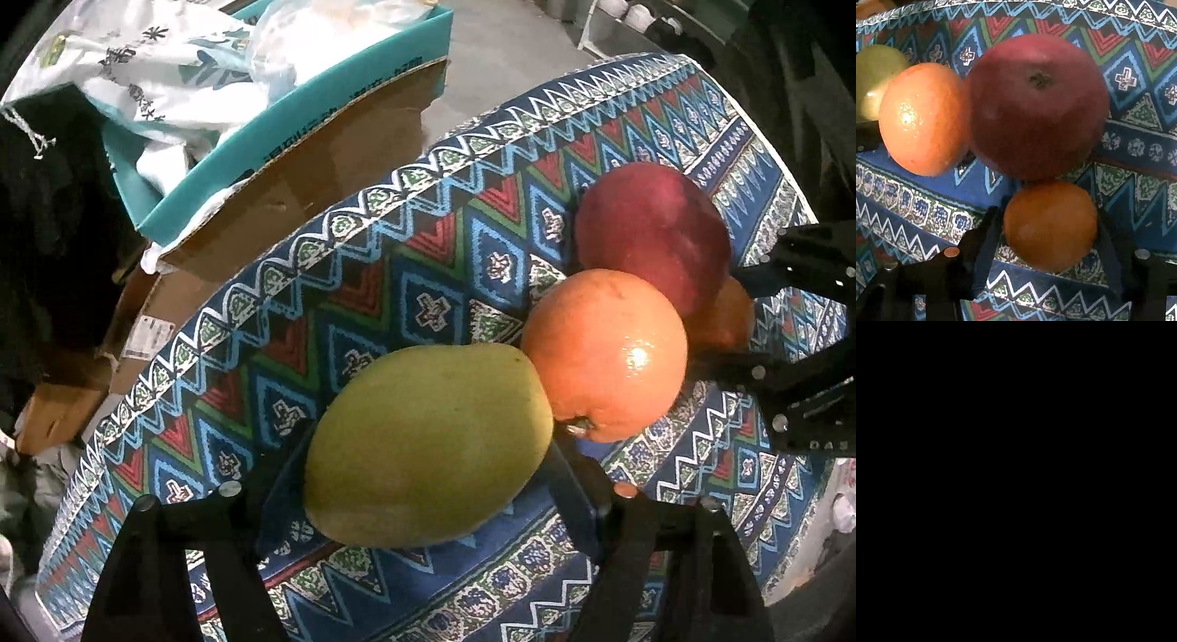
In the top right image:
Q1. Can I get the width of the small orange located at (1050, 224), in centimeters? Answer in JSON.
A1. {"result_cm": 4.5}

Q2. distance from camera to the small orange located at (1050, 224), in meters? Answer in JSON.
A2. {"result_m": 0.086}

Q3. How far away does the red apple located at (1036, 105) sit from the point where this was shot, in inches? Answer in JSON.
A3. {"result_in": 2.9}

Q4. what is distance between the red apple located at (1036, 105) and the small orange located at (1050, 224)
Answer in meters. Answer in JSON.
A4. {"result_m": 0.048}

